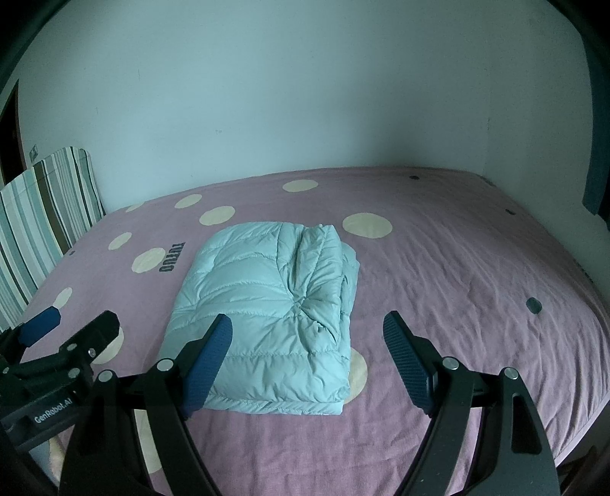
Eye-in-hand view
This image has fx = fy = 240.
<question>Estimate the distance from the camera to the folded pale blue jacket seen at (267, 317). (in millimeters) Answer in a sentence.</question>
<answer>The range from the camera to the folded pale blue jacket seen at (267, 317) is 240 millimetres.</answer>
<question>Is the distance from the camera to point (175, 90) smaller than the distance from the camera to point (469, 242)?</question>
<answer>no</answer>
<question>At what distance from the camera does point (221, 327) appear (millimeters)? Answer in a sentence.</question>
<answer>In this image, the depth of point (221, 327) is roughly 105 millimetres.</answer>
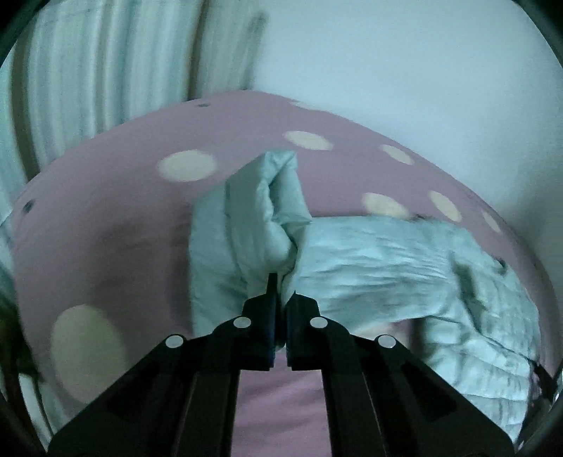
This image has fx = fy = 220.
<question>Estimate the distance from the camera to point (381, 242). (in millimeters) Answer in a sentence.</question>
<answer>The range from the camera to point (381, 242) is 266 millimetres.</answer>
<question>Is the distance from the camera to point (335, 94) smaller than the distance from the camera to the pale teal quilted puffer jacket seen at (393, 260)?</question>
<answer>no</answer>
<question>At what distance from the camera does point (247, 133) appear (millimeters)? Answer in a sentence.</question>
<answer>In this image, the depth of point (247, 133) is roughly 447 millimetres.</answer>
